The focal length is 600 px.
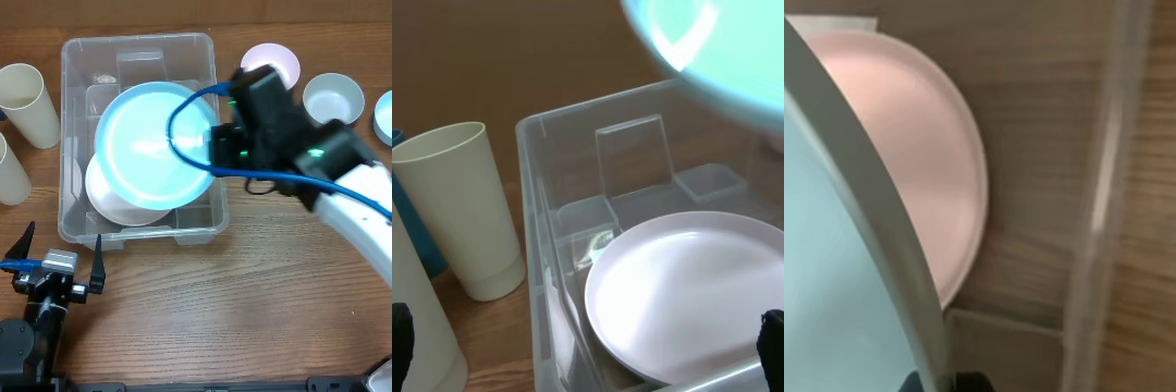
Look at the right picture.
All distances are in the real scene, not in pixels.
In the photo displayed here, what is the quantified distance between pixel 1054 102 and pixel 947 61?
7.0 centimetres

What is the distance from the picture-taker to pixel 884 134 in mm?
347

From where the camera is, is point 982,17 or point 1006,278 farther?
point 982,17

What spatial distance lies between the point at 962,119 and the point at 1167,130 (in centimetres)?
10.9

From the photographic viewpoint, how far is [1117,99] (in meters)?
0.331

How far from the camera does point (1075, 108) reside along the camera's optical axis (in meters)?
0.336

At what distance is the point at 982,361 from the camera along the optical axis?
0.331m

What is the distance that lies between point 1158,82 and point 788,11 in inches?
9.50

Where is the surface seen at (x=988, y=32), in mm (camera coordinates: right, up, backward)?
(5, 97, -355)

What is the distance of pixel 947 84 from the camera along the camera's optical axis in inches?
13.23

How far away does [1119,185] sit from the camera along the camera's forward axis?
12.81 inches

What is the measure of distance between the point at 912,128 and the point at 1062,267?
114mm

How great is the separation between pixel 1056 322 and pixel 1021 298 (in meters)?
0.022

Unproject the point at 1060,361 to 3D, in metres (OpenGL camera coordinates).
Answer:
(0.042, -0.087, -0.322)

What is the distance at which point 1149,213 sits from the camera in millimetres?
320

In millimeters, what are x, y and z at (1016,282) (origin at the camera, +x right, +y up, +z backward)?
(19, -47, -333)

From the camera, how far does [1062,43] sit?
342mm

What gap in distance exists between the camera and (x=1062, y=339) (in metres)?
0.323

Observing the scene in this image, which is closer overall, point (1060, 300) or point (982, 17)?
point (1060, 300)

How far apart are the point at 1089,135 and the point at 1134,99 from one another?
0.031m
